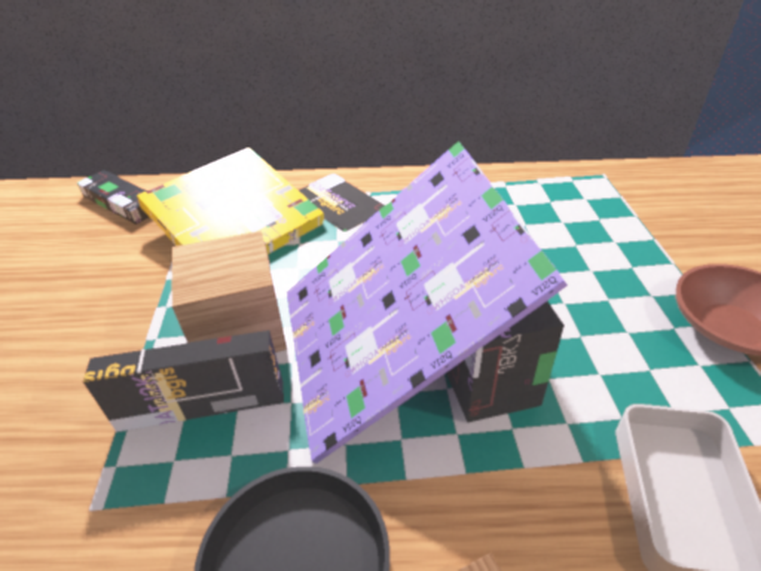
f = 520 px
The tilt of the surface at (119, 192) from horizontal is 0 deg.
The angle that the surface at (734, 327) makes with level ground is 0 deg.
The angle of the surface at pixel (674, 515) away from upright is 90 deg.
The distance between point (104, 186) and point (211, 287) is 26 cm.
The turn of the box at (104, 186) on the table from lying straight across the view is 36 deg.
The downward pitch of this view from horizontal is 42 deg.
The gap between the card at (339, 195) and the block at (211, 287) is 9 cm.
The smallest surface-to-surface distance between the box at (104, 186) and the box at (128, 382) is 21 cm.
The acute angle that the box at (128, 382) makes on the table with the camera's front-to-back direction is 82 deg.
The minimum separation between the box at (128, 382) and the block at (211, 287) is 2 cm.
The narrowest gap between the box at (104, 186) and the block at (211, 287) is 14 cm.
